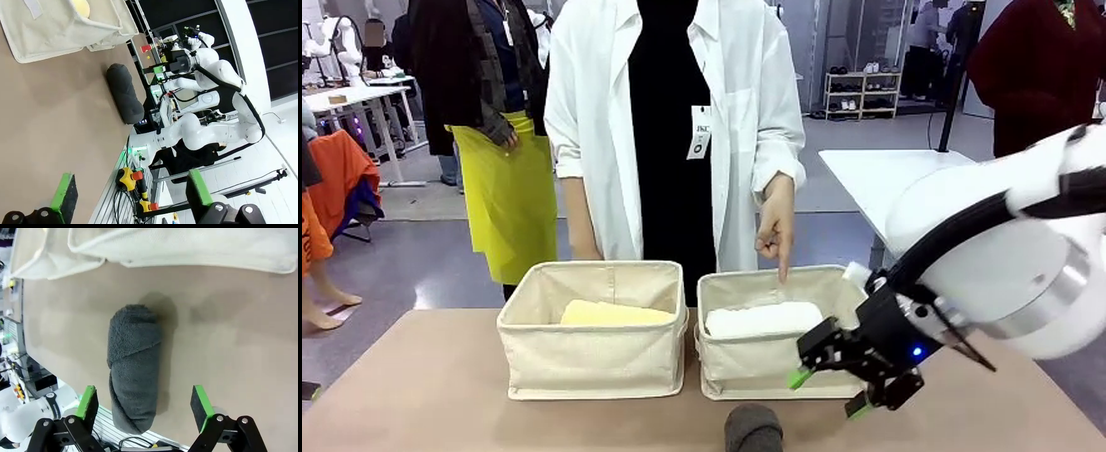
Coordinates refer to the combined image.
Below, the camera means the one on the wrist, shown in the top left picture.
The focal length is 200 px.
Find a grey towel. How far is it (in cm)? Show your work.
Location: (124, 92)
Edge pixels: (113, 64), (136, 123)
Size in the image = sqrt((136 - 113)**2 + (123 - 64)**2) = 63 px
Physical size ~ 21.2 cm
Distance from the camera = focal length * physical size / size in the image = 200 * 21.2 / 63 = 67.3 cm
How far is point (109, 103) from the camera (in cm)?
62.2
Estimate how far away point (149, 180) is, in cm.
120.8
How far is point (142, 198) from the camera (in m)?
0.963
